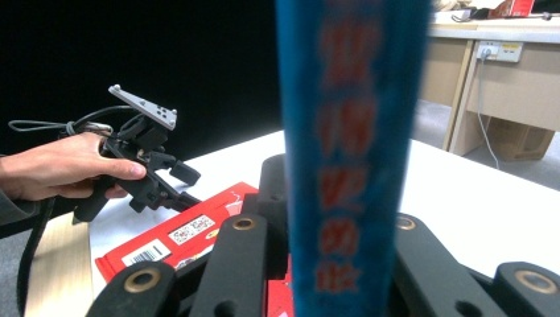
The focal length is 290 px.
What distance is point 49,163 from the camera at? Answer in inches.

10.6 in

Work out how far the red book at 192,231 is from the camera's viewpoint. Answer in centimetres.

29.3 cm

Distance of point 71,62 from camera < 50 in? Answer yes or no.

Yes

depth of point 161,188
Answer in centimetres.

31.4 cm

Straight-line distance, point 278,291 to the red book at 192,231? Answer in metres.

0.111 m

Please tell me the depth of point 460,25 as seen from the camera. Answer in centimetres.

139.1 cm

